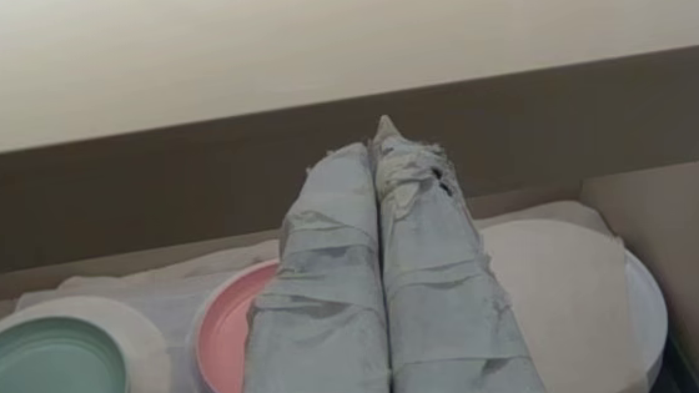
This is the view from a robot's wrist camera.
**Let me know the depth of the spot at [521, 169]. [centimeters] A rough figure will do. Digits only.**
50

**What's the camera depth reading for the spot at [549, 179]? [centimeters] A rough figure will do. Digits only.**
51

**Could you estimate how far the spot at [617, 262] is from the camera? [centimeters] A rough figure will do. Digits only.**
88

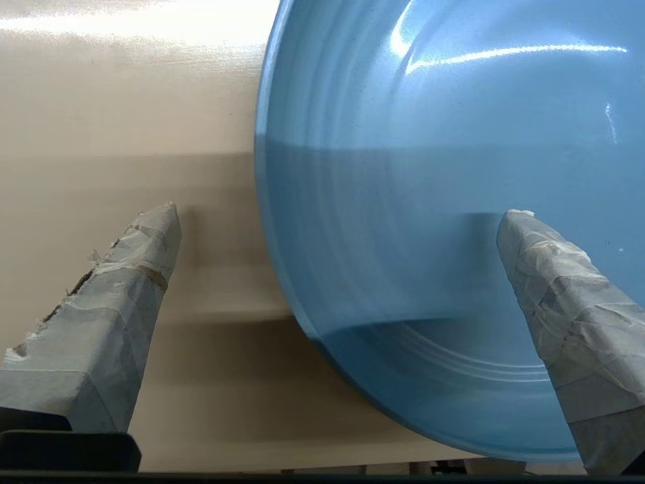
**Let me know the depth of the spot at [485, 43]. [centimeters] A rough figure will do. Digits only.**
14

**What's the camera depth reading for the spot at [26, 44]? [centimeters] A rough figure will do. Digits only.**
13

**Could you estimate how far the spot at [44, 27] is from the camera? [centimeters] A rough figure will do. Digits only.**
14

